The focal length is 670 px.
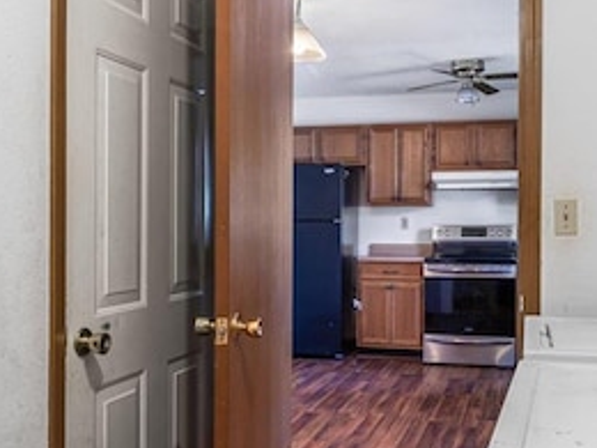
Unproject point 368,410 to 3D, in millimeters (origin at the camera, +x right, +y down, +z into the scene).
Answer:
(457, 1179, 4218)

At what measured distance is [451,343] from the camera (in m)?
5.39

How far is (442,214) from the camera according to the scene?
6.00 m

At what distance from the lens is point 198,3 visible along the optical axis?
200cm

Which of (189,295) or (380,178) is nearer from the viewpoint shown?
(189,295)

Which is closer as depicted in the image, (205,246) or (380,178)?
(205,246)

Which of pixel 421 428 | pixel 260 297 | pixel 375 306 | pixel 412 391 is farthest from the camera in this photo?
pixel 375 306

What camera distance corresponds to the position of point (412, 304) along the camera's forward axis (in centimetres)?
570

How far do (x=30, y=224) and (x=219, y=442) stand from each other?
645 millimetres

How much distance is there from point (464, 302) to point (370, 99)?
2.03 metres

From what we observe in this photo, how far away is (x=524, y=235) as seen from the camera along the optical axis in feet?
6.51

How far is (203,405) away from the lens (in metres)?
2.06

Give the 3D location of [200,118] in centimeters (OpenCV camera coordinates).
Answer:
(-29, -32, 205)

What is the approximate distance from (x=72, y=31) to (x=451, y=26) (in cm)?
290

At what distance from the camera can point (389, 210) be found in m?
6.16

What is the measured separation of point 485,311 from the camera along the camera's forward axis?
5280mm

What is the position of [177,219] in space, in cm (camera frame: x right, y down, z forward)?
(-34, -1, 192)

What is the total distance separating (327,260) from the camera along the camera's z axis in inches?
223

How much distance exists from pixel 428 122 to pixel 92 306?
4.85 metres

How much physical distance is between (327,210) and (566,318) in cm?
382

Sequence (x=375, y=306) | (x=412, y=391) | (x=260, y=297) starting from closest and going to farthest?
(x=260, y=297) → (x=412, y=391) → (x=375, y=306)

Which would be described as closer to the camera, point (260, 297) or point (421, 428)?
point (260, 297)

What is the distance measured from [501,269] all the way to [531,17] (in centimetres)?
352
